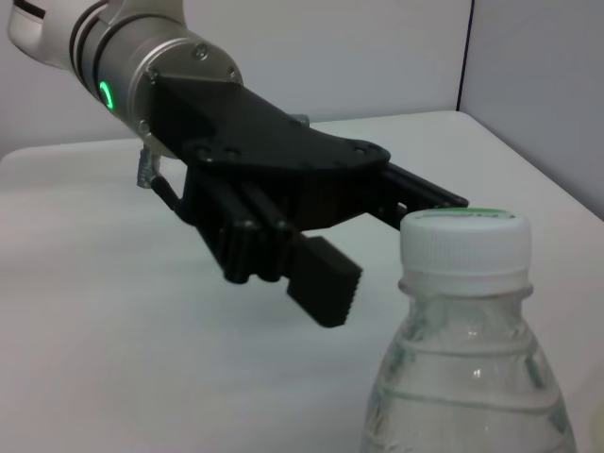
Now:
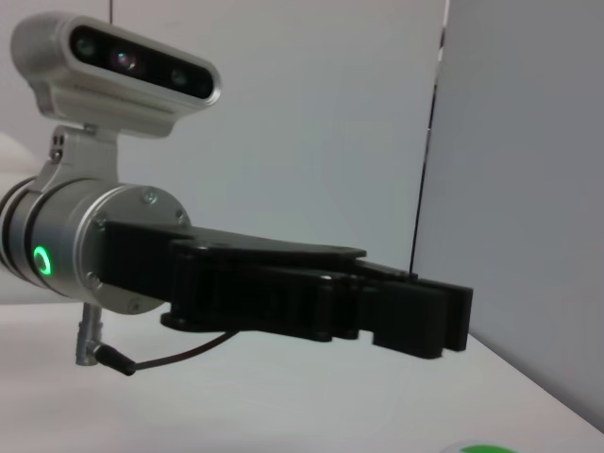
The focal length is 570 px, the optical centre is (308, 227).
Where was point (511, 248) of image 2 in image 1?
[556, 77]
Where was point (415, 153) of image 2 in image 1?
out of view
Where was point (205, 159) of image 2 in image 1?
out of view
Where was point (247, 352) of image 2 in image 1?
hidden
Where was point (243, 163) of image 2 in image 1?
out of view
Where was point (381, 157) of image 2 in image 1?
out of view
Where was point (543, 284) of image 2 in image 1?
[584, 114]
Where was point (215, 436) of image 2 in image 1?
hidden
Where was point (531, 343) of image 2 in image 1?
[567, 173]
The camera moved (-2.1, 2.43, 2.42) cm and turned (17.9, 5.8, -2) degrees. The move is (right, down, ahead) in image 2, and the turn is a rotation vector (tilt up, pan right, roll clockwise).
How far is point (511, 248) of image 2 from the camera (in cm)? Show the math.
Match in image 1: (556, 77)
Lens distortion: small
Corrected for the turn = (556, 77) rotated by (-17.9, -5.8, 2) degrees = (485, 268)
Disparity in x = 485 − 511 = -26 px
Pixels from centre = 485 − 308 = 177 px
Depth = (focal length × move right − pixels from centre × move ahead) / disparity = (570 × (-2.1) − 177 × 2.42) / (-26) = (-1197 − 428.34) / (-26) = -1625.34 / (-26) = 62.5 cm
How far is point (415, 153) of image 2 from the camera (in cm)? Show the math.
Match in image 1: out of view, so can't triangulate
Depth by eye ≈ 75.8 cm
